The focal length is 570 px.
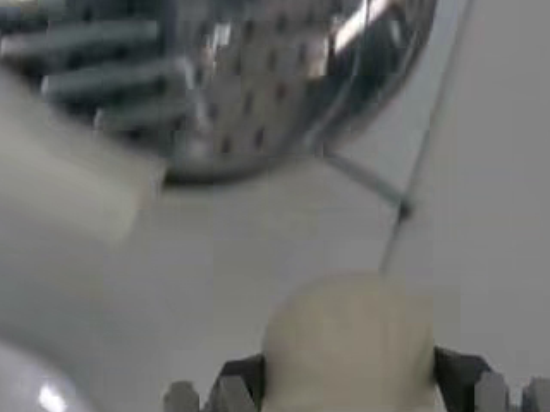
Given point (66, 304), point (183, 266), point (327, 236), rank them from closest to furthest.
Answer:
point (66, 304) < point (183, 266) < point (327, 236)

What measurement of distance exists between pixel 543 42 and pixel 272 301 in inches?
14.82

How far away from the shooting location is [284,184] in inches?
20.92

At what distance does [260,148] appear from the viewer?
0.366 m

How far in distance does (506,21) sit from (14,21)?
0.492m

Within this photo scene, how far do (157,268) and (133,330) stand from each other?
0.173ft

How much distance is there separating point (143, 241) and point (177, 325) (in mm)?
75

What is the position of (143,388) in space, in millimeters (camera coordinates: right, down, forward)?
(-105, 148, 460)

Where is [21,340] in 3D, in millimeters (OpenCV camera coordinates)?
(-185, 99, 428)

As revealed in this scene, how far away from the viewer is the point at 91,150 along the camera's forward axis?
0.882 ft

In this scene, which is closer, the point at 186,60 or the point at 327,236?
the point at 186,60

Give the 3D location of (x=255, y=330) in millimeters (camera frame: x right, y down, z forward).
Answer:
(-17, 111, 504)

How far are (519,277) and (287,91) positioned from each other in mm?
284

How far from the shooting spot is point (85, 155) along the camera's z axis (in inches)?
10.53

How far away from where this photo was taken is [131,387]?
45.6 cm

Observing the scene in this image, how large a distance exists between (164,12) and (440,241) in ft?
1.077

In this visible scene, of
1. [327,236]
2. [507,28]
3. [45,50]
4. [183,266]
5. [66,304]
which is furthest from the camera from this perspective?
[507,28]

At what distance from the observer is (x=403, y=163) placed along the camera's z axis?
1.944 feet

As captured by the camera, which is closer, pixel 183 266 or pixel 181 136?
pixel 181 136

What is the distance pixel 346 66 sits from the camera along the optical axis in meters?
0.372

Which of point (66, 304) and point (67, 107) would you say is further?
point (66, 304)

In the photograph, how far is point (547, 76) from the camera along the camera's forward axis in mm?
546

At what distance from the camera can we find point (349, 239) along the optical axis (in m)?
0.553
